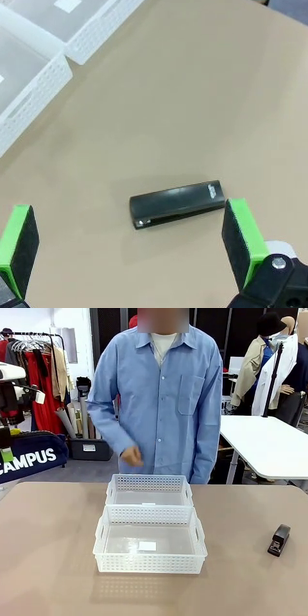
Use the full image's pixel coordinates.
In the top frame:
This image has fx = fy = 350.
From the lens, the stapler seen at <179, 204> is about 0.40 metres away.
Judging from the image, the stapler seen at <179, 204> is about 0.11 metres long.
